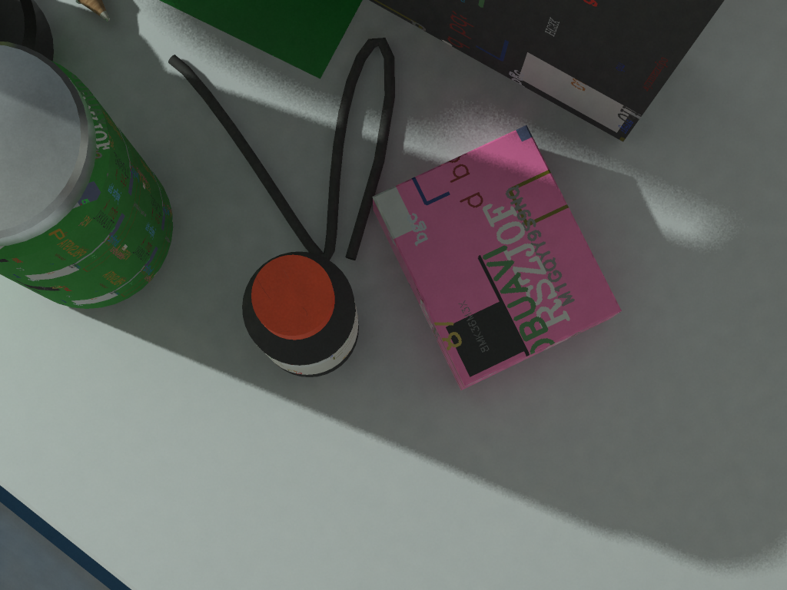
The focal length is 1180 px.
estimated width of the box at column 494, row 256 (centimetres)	7.6
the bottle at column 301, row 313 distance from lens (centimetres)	43.0
